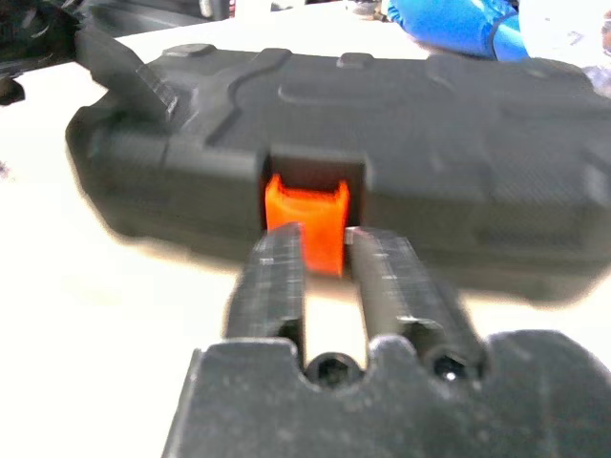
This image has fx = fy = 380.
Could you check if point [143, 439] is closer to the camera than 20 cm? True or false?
true
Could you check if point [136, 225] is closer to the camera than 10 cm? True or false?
false
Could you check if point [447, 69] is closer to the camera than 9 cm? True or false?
false
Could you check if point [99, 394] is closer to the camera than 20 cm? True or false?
true
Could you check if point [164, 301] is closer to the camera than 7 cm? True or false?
false
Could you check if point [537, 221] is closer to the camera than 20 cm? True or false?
true
